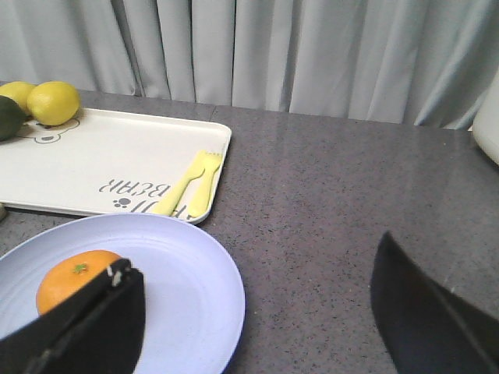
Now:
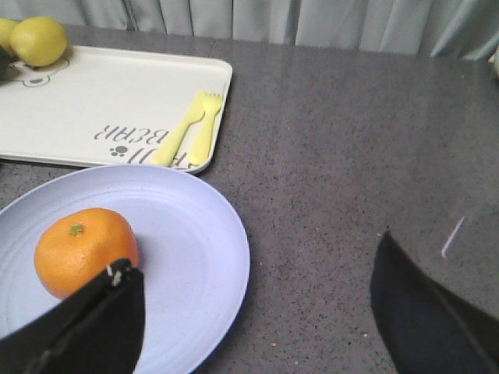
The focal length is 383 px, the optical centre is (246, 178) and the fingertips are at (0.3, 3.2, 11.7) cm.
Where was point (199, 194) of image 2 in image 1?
[197, 242]
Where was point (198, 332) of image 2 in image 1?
out of view
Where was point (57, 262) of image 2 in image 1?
[59, 298]
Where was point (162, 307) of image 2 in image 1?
[157, 352]
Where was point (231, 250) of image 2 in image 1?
[226, 297]
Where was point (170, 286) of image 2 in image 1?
[165, 331]
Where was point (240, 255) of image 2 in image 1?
[235, 301]
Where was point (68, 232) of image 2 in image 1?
[72, 270]
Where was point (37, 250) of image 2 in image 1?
[40, 288]
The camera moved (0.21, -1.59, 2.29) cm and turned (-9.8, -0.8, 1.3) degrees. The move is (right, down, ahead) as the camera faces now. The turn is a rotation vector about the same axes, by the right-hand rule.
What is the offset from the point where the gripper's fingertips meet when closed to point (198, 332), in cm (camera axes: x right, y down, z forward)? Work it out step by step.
In image 1: out of view, so can't triangulate
Depth ~ 28.6 cm
Right of the camera = (x - centre x) * depth / focal length = (198 - 246) * 28.6 / 383 = -3.6 cm
Down from the camera = (y - centre y) * depth / focal length = (332 - 178) * 28.6 / 383 = 11.5 cm
Offset = (right, down, depth) - fingertips = (-3.6, 11.5, 28.6) - (0.3, 3.2, 11.7) = (-3.9, 8.3, 16.9) cm
If I closed now, would that point be between the fingertips? no
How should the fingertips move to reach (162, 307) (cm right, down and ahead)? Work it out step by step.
In image 1: (157, 352)
Lens distortion: small
Corrected for the turn = (157, 352) rotated by (9.8, 0.8, -1.3) degrees = (171, 279)
Disparity in y = 279 - 307 = -28 px
Pixels from centre = 279 - 178 = 101 px
Depth = (focal length * move down - pixels from centre * move ahead) / disparity = (383 * (-1.59) - 101 * 2.29) / (-28) = (-608.97 - 231.29) / (-28) = -840.26 / (-28) = 30.0 cm
Right of the camera = (x - centre x) * depth / focal length = (162 - 246) * 30.0 / 383 = -6.6 cm
Down from the camera = (y - centre y) * depth / focal length = (307 - 178) * 30.0 / 383 = 10.1 cm
Offset = (right, down, depth) - fingertips = (-6.6, 10.1, 30.0) - (0.3, 3.2, 11.7) = (-6.9, 6.9, 18.3) cm
If I closed now, would that point be between the fingertips? no
